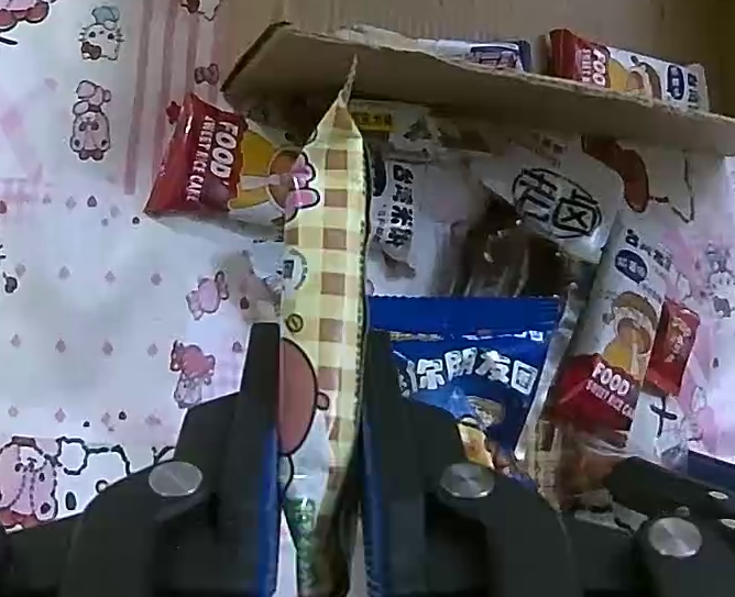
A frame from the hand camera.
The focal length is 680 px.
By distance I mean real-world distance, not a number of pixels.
Tell me the distance between the spot at pixel (529, 329) and the spot at pixel (468, 111).
About 0.087 m
How far is the spot at pixel (63, 134) away from the spot at pixel (609, 369)?
About 0.220 m
What's the depth of the spot at pixel (468, 111) in this frame?
About 0.244 m
Is the spot at pixel (63, 134) more than 0.094 m from where the picture was taken? Write 1 for yes and 0 for no.
1
Which of the spot at pixel (529, 329) or the spot at pixel (661, 26) is the shorter distance from the camera?
The spot at pixel (529, 329)
What's the distance to the spot at pixel (107, 0) from the camera position?
About 0.226 m
